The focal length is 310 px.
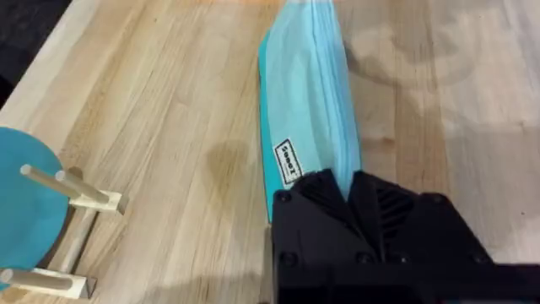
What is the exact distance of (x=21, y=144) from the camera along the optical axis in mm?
216

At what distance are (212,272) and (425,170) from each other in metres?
0.206

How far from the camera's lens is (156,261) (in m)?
0.249

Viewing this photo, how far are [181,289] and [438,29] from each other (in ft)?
1.251

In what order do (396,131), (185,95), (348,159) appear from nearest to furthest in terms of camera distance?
(348,159) → (396,131) → (185,95)

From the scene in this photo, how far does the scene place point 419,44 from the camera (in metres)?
0.346

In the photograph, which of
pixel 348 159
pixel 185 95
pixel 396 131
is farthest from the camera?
pixel 185 95

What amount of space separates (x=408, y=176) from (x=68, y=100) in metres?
0.350

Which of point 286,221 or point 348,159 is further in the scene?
point 348,159

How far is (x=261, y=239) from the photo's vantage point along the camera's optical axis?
25.5cm

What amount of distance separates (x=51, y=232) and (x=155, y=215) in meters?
0.080

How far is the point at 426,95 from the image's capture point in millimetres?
315

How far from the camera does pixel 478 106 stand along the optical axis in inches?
12.05

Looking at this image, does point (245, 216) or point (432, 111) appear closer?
point (245, 216)

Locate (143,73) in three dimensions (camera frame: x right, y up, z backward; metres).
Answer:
(-0.138, 0.090, -0.339)

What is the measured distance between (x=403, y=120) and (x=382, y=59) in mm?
80

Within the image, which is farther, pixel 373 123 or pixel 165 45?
pixel 165 45

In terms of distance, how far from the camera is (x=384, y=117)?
0.304 meters

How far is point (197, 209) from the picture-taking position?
0.268 meters

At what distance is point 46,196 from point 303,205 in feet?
0.682

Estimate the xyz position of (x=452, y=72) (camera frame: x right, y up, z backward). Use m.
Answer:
(0.197, 0.088, -0.327)

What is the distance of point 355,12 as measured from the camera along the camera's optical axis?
37.3 cm

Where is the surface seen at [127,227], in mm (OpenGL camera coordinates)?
(-119, -62, -263)
